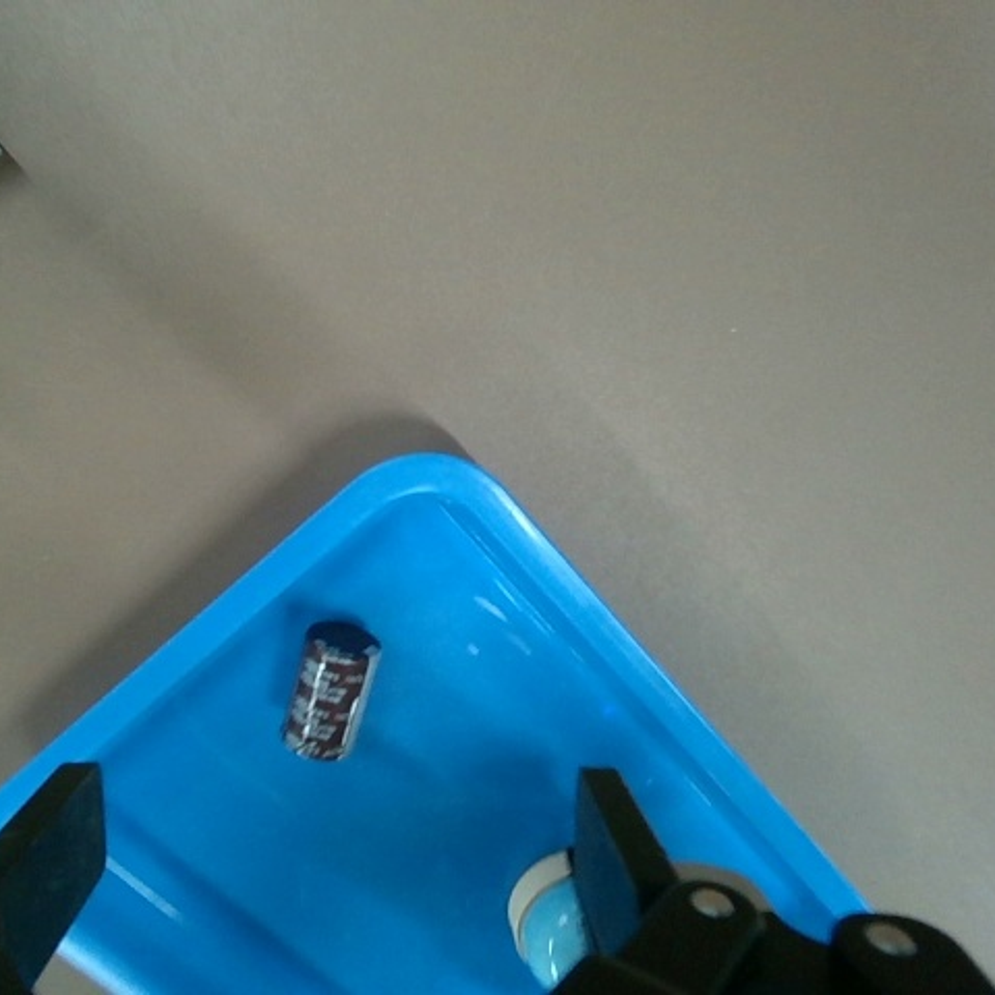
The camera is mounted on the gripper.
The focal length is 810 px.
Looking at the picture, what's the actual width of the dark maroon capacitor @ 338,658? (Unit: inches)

about 1.0 inches

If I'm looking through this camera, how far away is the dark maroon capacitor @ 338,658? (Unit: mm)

about 293 millimetres

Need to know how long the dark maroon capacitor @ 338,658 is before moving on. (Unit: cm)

about 5.1 centimetres

